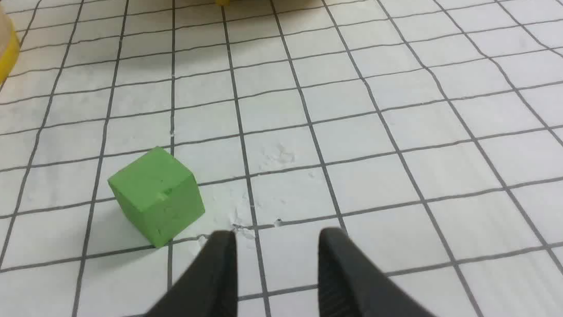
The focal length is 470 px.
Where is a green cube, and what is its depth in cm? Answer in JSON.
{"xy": [153, 185], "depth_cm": 25.0}
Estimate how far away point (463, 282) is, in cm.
23.1
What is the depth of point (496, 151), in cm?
29.0
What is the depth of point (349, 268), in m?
0.09
